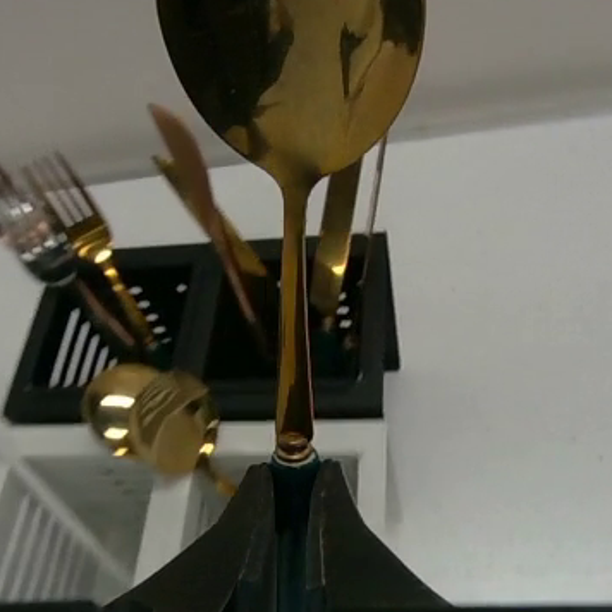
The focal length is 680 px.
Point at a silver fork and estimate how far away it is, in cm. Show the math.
Pixel: (14, 215)
Edge pixels: (24, 267), (63, 230)
Size in pixels = sqrt((63 - 24)**2 + (267 - 230)**2) = 54 px
Real size ~ 2.8 cm
Distance = focal length * real size / size in pixels = 680 * 2.8 / 54 = 35.3 cm
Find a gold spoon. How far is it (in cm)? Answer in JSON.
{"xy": [296, 64], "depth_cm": 10.3}
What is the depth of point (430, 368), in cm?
45.5
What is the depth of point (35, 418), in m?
0.327
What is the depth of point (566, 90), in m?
0.581
